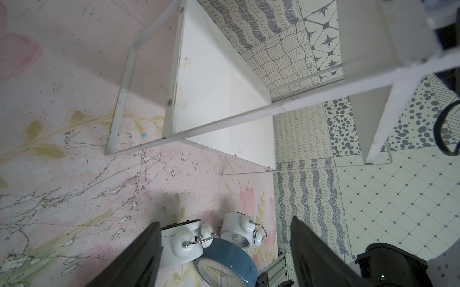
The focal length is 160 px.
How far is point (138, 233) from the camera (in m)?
0.269
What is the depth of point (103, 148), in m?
0.249
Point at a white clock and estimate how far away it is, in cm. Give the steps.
Position in the image: (240, 232)
Opposite edges: (223, 221), (262, 241)
Apparent size = sqrt((262 - 223)^2 + (241 - 221)^2) = 44 px
Physical size ≈ 10.5 cm
Depth = focal length * physical size / apparent size = 160 * 10.5 / 44 = 38.2 cm
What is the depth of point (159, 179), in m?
0.315
